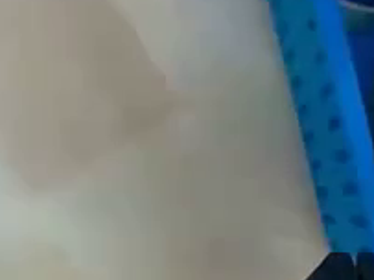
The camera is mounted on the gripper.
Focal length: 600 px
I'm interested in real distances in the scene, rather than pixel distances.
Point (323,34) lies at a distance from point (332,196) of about 4.1 cm.
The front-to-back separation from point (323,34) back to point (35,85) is 3.2 cm.
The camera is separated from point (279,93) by 16.3 cm.
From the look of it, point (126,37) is 16.0 cm from the camera.
